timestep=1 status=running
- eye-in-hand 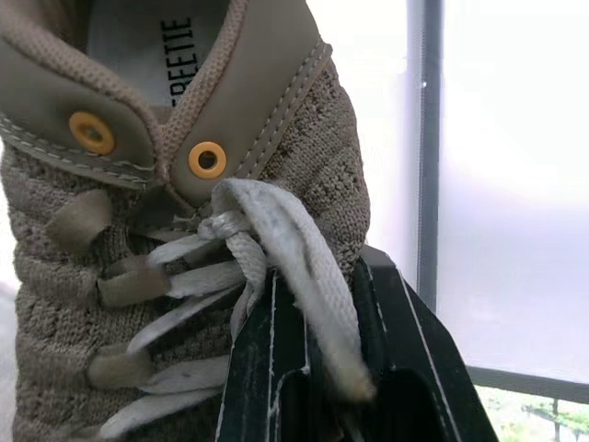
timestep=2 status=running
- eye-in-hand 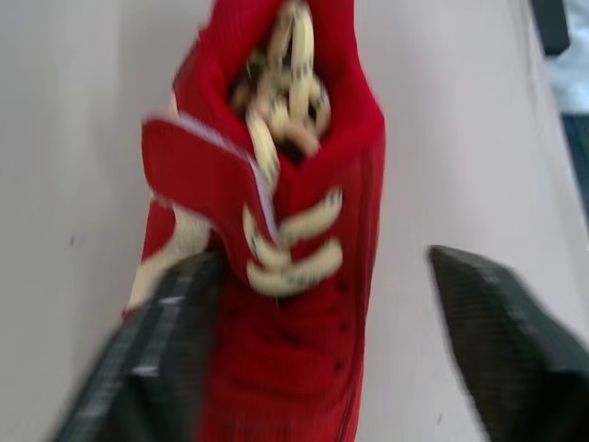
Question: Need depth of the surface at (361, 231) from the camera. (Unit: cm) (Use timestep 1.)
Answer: 8.3 centimeters.

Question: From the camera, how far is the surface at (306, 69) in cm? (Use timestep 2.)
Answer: Roughly 9.7 centimeters from the viewpoint.

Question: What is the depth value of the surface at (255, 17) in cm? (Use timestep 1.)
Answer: Roughly 7.8 centimeters.

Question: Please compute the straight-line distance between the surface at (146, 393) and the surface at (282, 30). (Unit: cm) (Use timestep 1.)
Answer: Looks like 9.2 centimeters.

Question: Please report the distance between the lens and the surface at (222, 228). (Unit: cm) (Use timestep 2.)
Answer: Looks like 8.9 centimeters.

